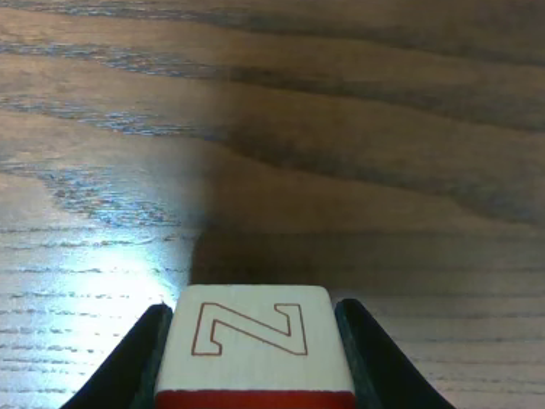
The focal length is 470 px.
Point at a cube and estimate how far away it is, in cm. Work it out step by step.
Position in the image: (255, 373)
Opposite edges: (163, 358), (345, 358)
Size in the image = 345 − 163 = 182 px
Physical size ≈ 2.9 cm
Depth = focal length × physical size ÷ size in the image = 470 × 2.9 ÷ 182 = 7.5 cm
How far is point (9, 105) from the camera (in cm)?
10.7
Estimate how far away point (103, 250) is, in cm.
11.0
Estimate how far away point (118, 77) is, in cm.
10.5
